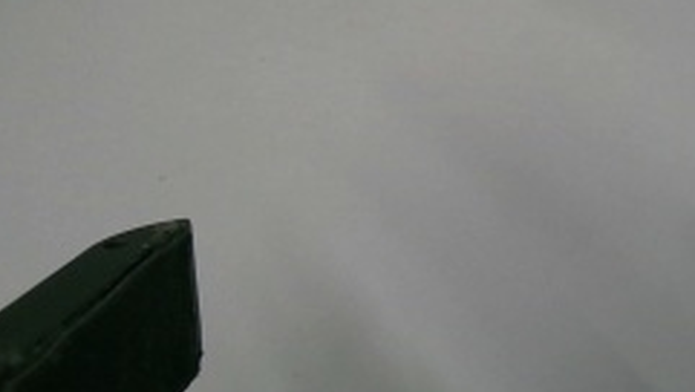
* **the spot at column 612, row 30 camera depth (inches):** 6.8
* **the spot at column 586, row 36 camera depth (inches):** 6.8
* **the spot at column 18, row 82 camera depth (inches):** 8.6
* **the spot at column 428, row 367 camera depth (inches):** 5.1
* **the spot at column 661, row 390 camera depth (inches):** 4.5
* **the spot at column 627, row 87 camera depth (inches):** 6.3
